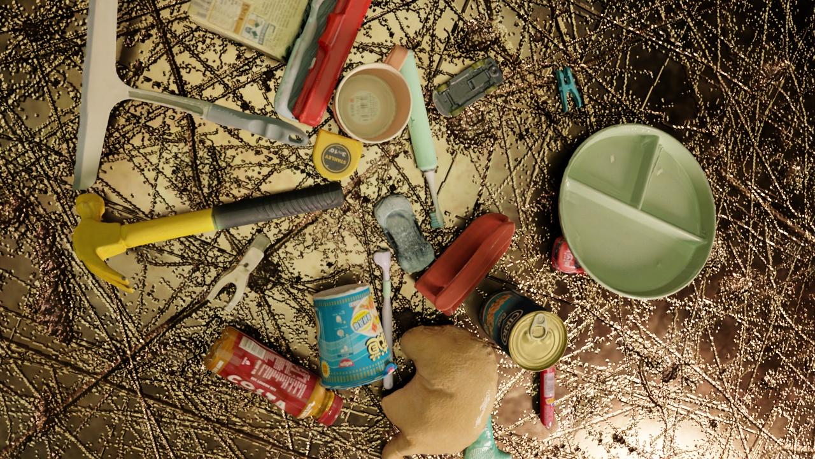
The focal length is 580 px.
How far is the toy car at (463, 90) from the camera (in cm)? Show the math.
Edges: (436, 107), (498, 66)
Physical size across the view: about 9.2 cm
Size in pixels = sqrt((498 - 436)^2 + (107 - 66)^2) = 74 px
Distance from the camera = focal length * physical size / size in pixels = 580 * 9.2 / 74 = 72.1 cm
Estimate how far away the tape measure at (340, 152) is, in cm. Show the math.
Edges: (313, 150), (358, 165)
Physical size across the view: about 5.8 cm
Size in pixels = sqrt((358 - 313)^2 + (165 - 150)^2) = 47 px
Distance from the camera = focal length * physical size / size in pixels = 580 * 5.8 / 47 = 71.6 cm
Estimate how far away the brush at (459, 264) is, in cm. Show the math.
Edges: (507, 216), (430, 302)
Physical size across the view: about 14.5 cm
Size in pixels = sqrt((507 - 430)^2 + (302 - 216)^2) = 115 px
Distance from the camera = focal length * physical size / size in pixels = 580 * 14.5 / 115 = 73.1 cm
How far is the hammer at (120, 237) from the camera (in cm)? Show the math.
Edges: (77, 212), (343, 202)
Physical size across the view: about 30.7 cm
Size in pixels = sqrt((343 - 77)^2 + (212 - 202)^2) = 266 px
Distance from the camera = focal length * physical size / size in pixels = 580 * 30.7 / 266 = 66.9 cm
